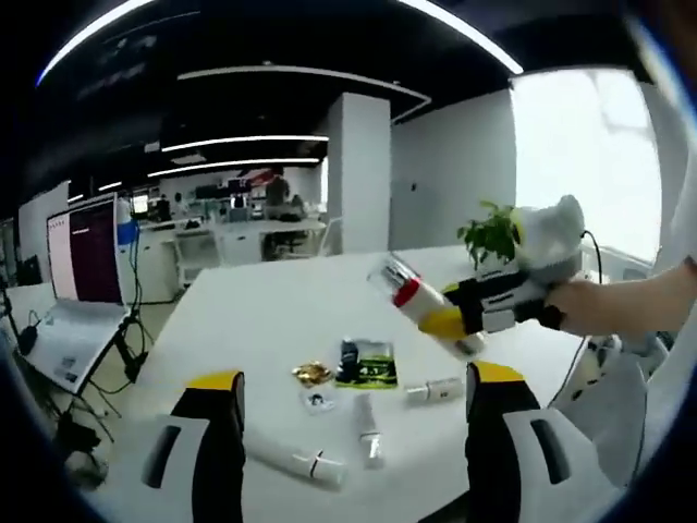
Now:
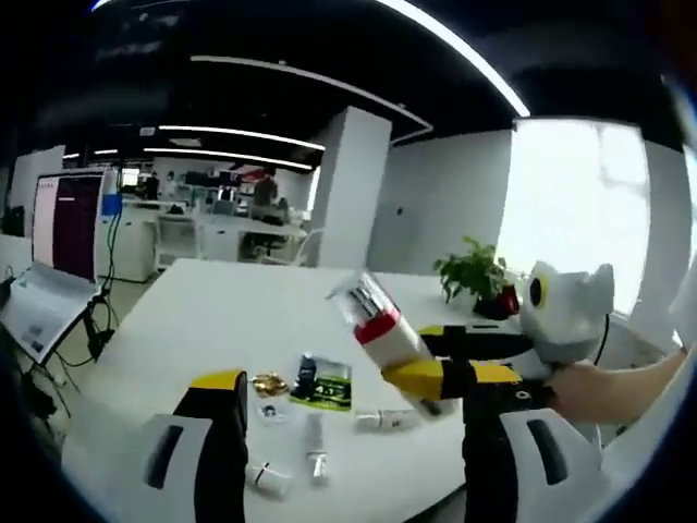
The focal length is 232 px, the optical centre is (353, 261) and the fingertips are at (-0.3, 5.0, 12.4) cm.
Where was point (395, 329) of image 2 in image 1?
[420, 292]
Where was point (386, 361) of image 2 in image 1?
[419, 316]
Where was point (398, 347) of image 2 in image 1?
[426, 304]
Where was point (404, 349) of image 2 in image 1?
[432, 305]
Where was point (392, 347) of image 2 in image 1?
[422, 305]
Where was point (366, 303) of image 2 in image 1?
[395, 276]
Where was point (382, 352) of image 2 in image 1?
[415, 310]
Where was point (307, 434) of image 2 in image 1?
[357, 416]
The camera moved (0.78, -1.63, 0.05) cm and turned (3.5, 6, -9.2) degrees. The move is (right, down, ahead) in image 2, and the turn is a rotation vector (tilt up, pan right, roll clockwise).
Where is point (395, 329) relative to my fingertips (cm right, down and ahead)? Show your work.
Same point in image 1: (420, 292)
Lens distortion: too large to triangulate
Estimated depth ≈ 16.7 cm
Right of the camera ≈ 3.1 cm
Down from the camera ≈ 5.1 cm
Offset = (right, down, depth) − fingertips = (3.1, 5.1, 16.7) − (-0.3, 5.0, 12.4) = (3.4, 0.1, 4.3) cm
Would closing now pinch that exact spot? no
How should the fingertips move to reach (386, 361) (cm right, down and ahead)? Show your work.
Same point in image 1: (419, 316)
Lens distortion: too large to triangulate
Estimated depth ≈ 17.1 cm
Right of the camera ≈ 2.6 cm
Down from the camera ≈ 7.9 cm
Offset = (right, down, depth) − fingertips = (2.6, 7.9, 17.1) − (-0.3, 5.0, 12.4) = (2.9, 2.9, 4.7) cm
Would closing now pinch that exact spot? no
